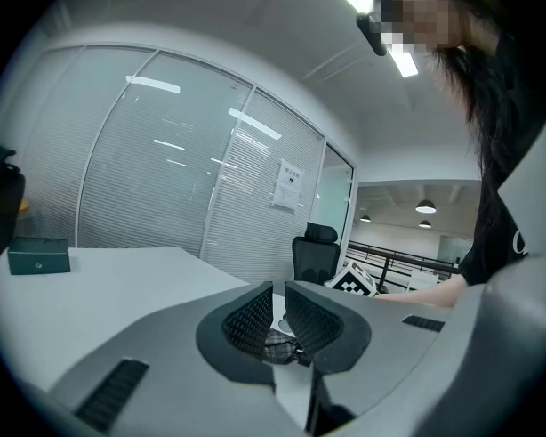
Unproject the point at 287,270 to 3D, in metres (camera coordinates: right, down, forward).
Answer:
(0.167, 0.595, 1.481)

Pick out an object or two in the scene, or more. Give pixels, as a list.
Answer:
- umbrella (281, 347)

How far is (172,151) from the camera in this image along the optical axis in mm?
789

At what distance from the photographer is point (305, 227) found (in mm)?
1547

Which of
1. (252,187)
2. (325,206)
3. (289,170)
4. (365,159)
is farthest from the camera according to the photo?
(365,159)

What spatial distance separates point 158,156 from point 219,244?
81.8 centimetres

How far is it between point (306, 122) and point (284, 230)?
1304 millimetres

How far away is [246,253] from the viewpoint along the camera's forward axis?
1.20m

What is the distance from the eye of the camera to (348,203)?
207.4 centimetres

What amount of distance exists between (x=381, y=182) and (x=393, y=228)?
141.70 inches

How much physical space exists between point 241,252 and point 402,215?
5435 millimetres

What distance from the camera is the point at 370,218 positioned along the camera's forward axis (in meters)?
4.60

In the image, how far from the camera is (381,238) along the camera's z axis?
4.31 m

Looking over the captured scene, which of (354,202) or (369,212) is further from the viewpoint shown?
(369,212)

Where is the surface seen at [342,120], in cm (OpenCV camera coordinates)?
(116.2, -164.9, 179.3)

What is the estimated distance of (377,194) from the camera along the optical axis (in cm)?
386.7

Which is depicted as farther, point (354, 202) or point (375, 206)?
point (375, 206)

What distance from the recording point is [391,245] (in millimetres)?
3935
